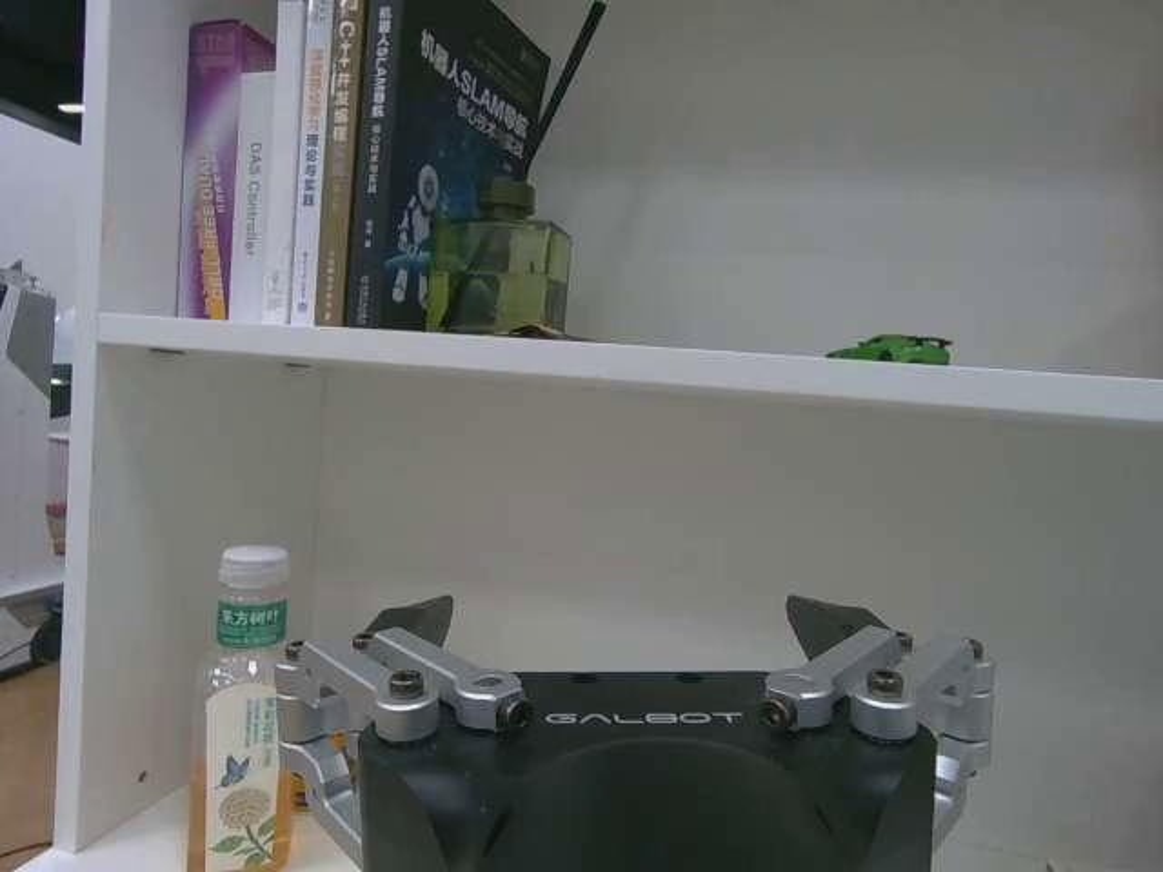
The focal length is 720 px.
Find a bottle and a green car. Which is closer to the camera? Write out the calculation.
Bottle: at (498, 280), depth ≈ 48.7 cm
Green car: at (902, 349), depth ≈ 39.9 cm
Depths: 39.9 < 48.7
Closer to the camera: green car
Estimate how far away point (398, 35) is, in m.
0.434
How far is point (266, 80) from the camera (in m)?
0.461
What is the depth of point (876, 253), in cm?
54.3
